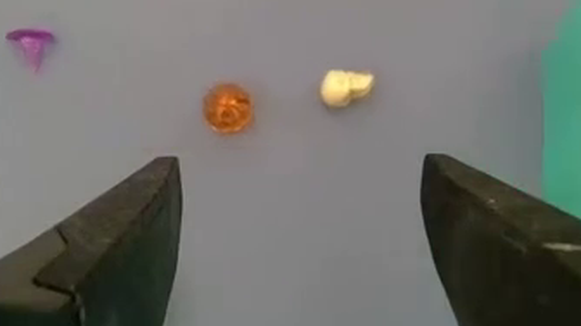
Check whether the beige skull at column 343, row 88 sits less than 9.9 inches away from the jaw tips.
Yep
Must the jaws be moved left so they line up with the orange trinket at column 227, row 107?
Yep
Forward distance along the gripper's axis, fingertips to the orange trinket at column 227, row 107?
14.5 centimeters
